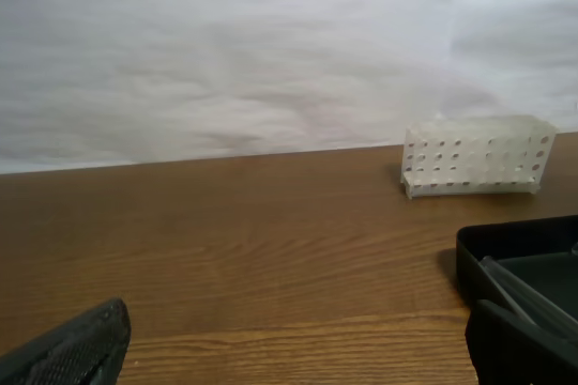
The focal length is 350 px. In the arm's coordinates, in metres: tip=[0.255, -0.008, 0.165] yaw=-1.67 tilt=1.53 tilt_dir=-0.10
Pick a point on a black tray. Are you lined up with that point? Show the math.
Black tray: at (540, 240)
Going straight down, the gripper lands: below the picture
Gap right in the picture ≈ 0.236 m
Gap up in the picture ≈ 0.225 m
Picture right, in the arm's axes = (cos(yaw), sin(yaw)) = (cos(-1.67), sin(-1.67)) = (-0.099, -0.995)
Picture up, in the arm's axes = (-sin(yaw), cos(yaw)) = (0.995, -0.099)
Move = gap right × picture right + gap up × picture up = 0.236 × (-0.099, -0.995) + 0.225 × (0.995, -0.099) = (0.201, -0.257) m
New position = tip + move = (0.255, -0.008) + (0.201, -0.257) = (0.456, -0.265) m
Length of the move = √(0.201² + (-0.257)²) = 0.326 m
Lined up (within 0.02 m)? 0.326 ≥ 0.02, so no
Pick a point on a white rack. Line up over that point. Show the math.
White rack: at (475, 155)
Going straight down, the gripper lands: below the picture
Gap right in the picture ≈ 0.219 m
Gap up in the picture ≈ 0.360 m
Picture right, in the arm's axes = (cos(yaw), sin(yaw)) = (cos(-1.67), sin(-1.67)) = (-0.099, -0.995)
Picture up, in the arm's axes = (-sin(yaw), cos(yaw)) = (0.995, -0.099)
Move = gap right × picture right + gap up × picture up = 0.219 × (-0.099, -0.995) + 0.360 × (0.995, -0.099) = (0.337, -0.254) m
New position = tip + move = (0.255, -0.008) + (0.337, -0.254) = (0.592, -0.262) m
Length of the move = √(0.337² + (-0.254)²) = 0.422 m
Lined up before the move (within 0.02 m)? 0.422 ≥ 0.02, so no
